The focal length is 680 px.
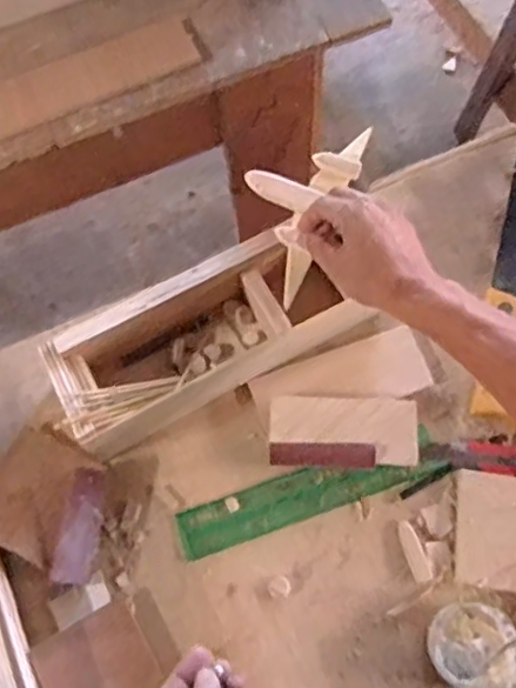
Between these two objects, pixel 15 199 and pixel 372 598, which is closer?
pixel 372 598

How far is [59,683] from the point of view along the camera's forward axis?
56.5 cm

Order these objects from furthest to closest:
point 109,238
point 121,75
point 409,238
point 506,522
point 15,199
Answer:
1. point 109,238
2. point 15,199
3. point 121,75
4. point 506,522
5. point 409,238

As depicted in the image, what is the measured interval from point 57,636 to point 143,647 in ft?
0.24

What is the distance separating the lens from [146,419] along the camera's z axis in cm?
60.6

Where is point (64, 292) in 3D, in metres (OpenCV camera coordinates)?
(-0.440, -0.118, 1.544)

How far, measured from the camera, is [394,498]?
2.062 feet

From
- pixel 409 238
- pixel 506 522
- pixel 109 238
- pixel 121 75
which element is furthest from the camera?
pixel 109 238

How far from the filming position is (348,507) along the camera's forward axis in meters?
0.63

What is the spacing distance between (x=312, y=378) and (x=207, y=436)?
0.12 m

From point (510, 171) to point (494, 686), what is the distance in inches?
20.12

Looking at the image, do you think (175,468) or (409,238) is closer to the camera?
(409,238)

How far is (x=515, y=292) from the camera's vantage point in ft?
2.28

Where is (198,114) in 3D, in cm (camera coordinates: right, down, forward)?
(-8.6, -32.8, 96.4)

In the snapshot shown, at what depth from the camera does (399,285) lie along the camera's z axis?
51.7cm

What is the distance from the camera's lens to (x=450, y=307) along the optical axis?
0.49 m

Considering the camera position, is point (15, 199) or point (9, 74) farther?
point (15, 199)

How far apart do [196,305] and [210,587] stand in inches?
10.25

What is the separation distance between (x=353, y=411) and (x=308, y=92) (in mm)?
560

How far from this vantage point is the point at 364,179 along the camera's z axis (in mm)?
1619

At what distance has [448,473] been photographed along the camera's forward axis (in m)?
0.64

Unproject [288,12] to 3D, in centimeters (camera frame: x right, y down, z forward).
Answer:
(4.0, -42.9, 86.7)

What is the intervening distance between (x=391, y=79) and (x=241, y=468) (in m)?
1.32
